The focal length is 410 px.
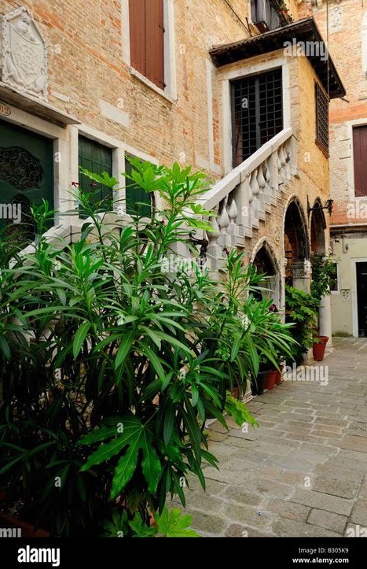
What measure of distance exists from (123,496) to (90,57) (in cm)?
645

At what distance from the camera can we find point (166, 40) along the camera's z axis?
8.67 m

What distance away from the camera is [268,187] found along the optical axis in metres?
7.36

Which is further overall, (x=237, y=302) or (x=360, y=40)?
(x=360, y=40)

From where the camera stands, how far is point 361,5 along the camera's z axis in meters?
15.5

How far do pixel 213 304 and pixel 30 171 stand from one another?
4.16 metres

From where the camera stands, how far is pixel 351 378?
26.8ft

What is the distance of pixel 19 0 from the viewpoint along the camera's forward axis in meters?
5.30

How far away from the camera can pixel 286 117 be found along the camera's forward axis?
30.1 ft

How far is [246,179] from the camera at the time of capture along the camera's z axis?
21.0ft

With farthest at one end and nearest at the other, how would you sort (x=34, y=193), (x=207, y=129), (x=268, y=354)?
(x=207, y=129)
(x=34, y=193)
(x=268, y=354)

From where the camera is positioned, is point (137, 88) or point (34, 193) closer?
point (34, 193)

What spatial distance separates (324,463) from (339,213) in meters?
13.3

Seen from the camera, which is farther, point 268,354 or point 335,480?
point 335,480

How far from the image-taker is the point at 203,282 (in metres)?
2.69

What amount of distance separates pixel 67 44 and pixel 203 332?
5.61 meters

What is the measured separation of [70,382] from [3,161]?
3976 millimetres

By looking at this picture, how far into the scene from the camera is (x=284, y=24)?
13300mm

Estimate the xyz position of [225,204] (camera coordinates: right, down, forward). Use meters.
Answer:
(0.62, -1.17, 5.93)

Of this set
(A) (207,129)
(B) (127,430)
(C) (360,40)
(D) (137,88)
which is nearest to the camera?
(B) (127,430)

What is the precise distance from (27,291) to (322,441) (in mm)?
3908

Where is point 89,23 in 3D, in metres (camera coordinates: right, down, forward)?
(-1.50, -4.16, 6.48)

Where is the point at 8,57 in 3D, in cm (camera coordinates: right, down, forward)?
(-219, -282, 507)
